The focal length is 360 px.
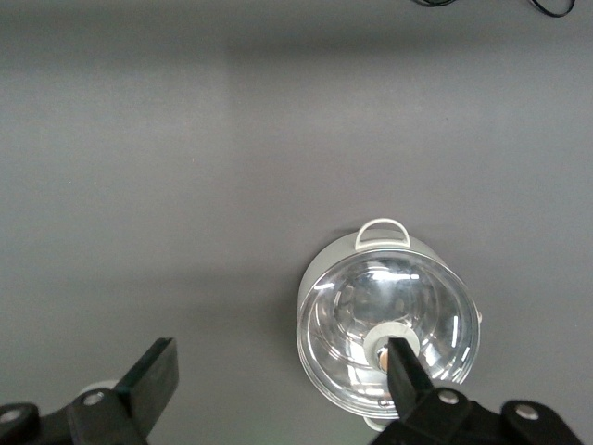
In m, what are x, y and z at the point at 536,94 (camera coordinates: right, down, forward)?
(0.361, -0.197, 0.540)

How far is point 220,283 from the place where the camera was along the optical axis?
607 millimetres

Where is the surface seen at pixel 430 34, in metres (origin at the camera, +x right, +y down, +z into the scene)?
(0.197, -0.283, 0.533)

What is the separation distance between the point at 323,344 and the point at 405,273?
162mm

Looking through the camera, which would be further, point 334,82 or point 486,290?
point 486,290

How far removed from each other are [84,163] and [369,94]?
47.1 centimetres

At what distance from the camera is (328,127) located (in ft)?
1.83

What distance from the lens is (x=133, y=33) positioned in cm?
54.7

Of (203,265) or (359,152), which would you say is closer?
(359,152)

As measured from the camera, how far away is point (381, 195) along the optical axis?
1.880 ft

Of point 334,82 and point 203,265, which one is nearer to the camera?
point 334,82

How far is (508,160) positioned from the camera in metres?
0.56

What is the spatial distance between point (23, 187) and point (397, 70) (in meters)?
0.64

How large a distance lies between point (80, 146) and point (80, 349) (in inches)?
14.08

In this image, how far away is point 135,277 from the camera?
2.005 ft

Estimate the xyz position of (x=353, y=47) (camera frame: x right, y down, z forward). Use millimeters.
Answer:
(82, -267, 540)

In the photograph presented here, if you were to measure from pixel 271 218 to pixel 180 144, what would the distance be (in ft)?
0.61

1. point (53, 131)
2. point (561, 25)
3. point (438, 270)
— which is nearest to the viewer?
point (438, 270)

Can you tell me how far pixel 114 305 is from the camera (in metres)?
0.62

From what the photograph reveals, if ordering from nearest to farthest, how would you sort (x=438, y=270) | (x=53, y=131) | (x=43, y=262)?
(x=438, y=270), (x=53, y=131), (x=43, y=262)

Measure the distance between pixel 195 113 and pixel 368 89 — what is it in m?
0.27

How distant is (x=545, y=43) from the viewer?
52.9 centimetres

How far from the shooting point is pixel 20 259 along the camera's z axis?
61.3cm
